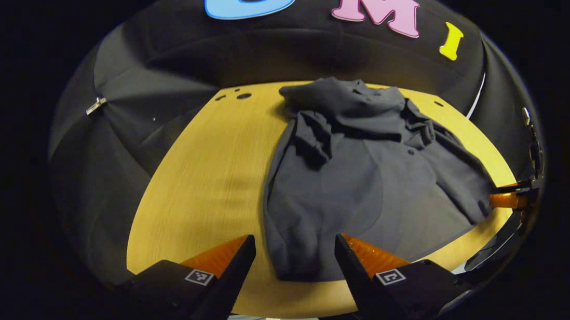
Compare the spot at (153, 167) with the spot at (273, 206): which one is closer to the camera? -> The spot at (273, 206).
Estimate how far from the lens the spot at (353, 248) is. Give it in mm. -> 104 mm.
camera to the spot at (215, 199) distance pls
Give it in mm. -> 236 mm.
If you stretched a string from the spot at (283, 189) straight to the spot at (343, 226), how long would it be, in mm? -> 104 mm.
